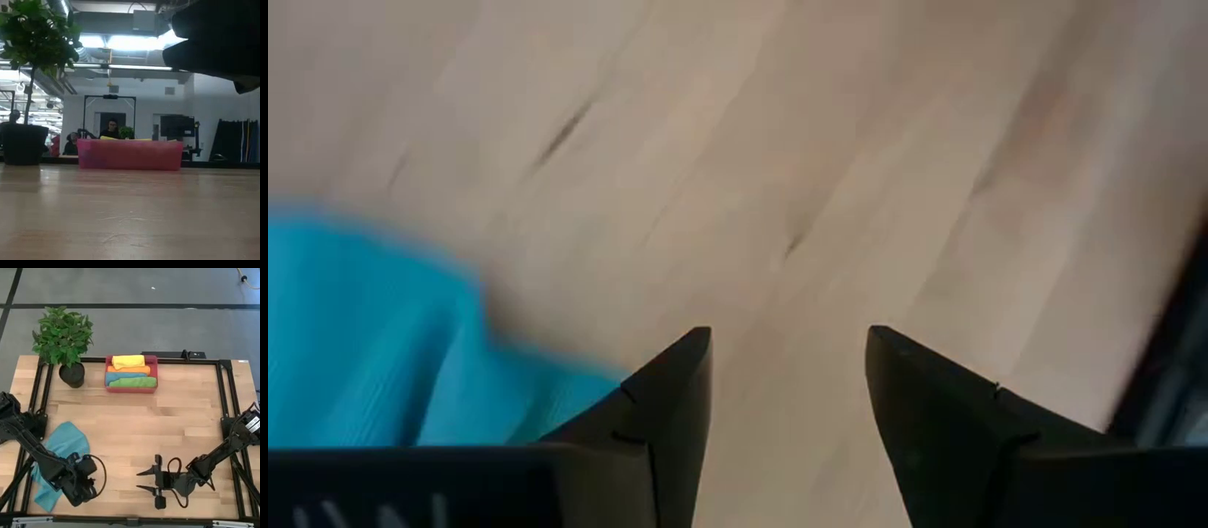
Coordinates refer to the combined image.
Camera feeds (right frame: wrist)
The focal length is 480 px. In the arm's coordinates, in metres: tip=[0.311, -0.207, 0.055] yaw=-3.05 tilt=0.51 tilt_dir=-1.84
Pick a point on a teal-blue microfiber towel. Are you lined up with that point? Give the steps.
Teal-blue microfiber towel: at (388, 352)
Where the gripper would land: (740, 343)
Offset right in the picture ≈ -0.105 m
Offset up in the picture ≈ -0.001 m
Picture right, in the arm's axes = (cos(yaw), sin(yaw)) = (cos(-3.05), sin(-3.05)) = (-0.996, -0.091)
Picture up, in the arm's axes = (-sin(yaw), cos(yaw)) = (0.091, -0.996)
Move = offset right * picture right + offset up * picture up = -0.105 * (-0.996, -0.091) + (-0.001) * (0.091, -0.996) = (0.104, 0.011) m
New position = tip + move = (0.311, -0.207) + (0.104, 0.011) = (0.415, -0.196) m
Length of the move = sqrt(0.104^2 + 0.011^2) = 0.105 m
Lined up (within 0.02 m)? 0.105 >= 0.02, so no
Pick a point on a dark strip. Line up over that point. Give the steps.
Dark strip: at (1184, 365)
Where the gripper would land: (740, 343)
Offset right in the picture ≈ 0.179 m
Offset up in the picture ≈ -0.009 m
Picture right, in the arm's axes = (cos(yaw), sin(yaw)) = (cos(-3.05), sin(-3.05)) = (-0.996, -0.091)
Picture up, in the arm's axes = (-sin(yaw), cos(yaw)) = (0.091, -0.996)
Move = offset right * picture right + offset up * picture up = 0.179 * (-0.996, -0.091) + (-0.009) * (0.091, -0.996) = (-0.179, -0.007) m
New position = tip + move = (0.311, -0.207) + (-0.179, -0.007) = (0.132, -0.214) m
Length of the move = sqrt((-0.179)^2 + (-0.007)^2) = 0.179 m
Lined up before moving (within 0.02 m)? 0.179 >= 0.02, so no
